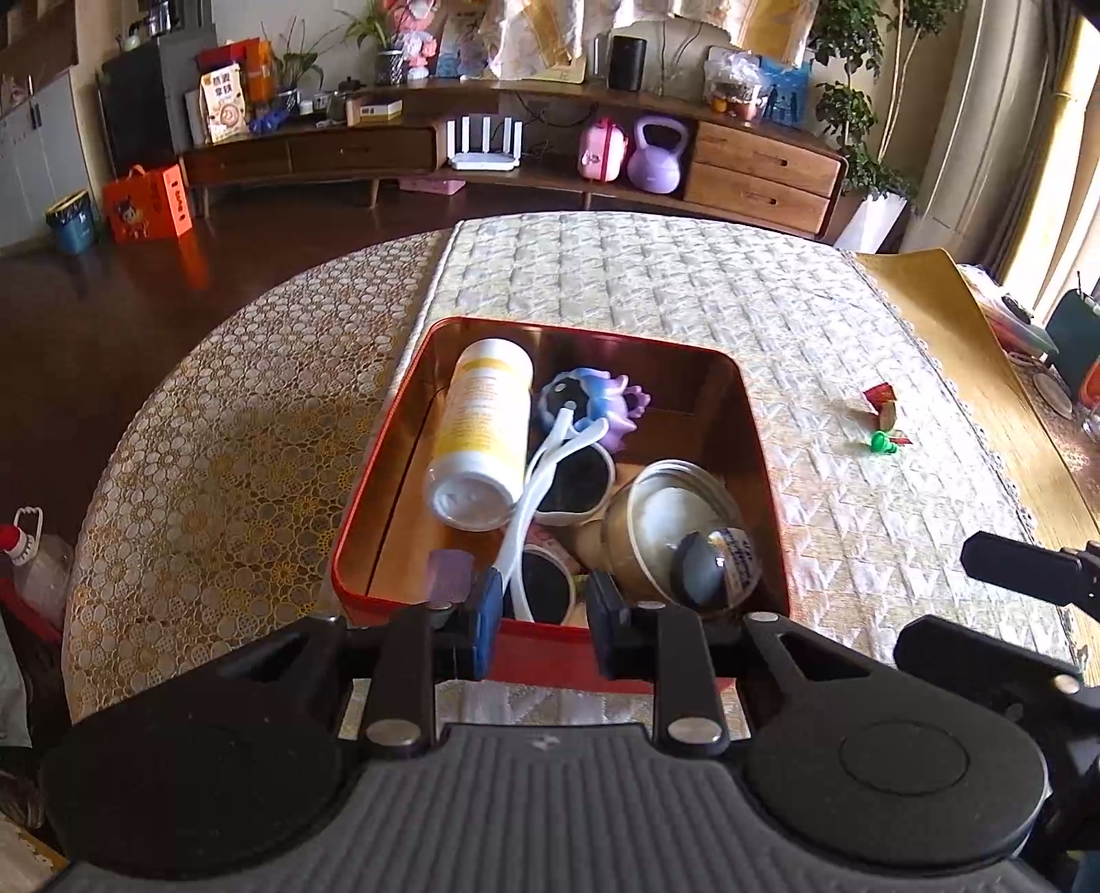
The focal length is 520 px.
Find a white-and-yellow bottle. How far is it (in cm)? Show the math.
Location: (480, 426)
Opposite edges: (437, 426), (527, 443)
Size in the image = sqrt((527 - 437)^2 + (443 - 426)^2) = 92 px
Physical size: about 4.2 cm
Distance from the camera = focal length * physical size / size in the image = 520 * 4.2 / 92 = 23.7 cm
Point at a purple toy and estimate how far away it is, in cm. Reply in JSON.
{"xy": [598, 402], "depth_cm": 26.2}
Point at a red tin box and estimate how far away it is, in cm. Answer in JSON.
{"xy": [384, 447], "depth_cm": 22.8}
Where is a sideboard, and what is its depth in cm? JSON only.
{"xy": [550, 176], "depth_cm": 154.9}
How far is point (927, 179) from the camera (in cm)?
125.3
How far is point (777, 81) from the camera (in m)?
1.327
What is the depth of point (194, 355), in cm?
36.0
